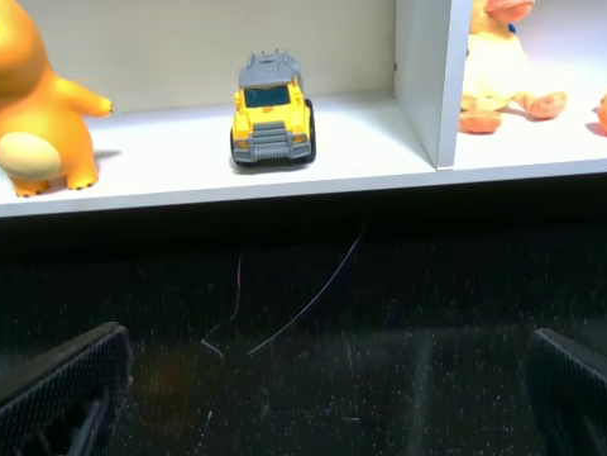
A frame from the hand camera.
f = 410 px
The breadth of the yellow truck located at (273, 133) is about 5.9 centimetres.
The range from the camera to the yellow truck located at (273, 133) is 30.3 centimetres.
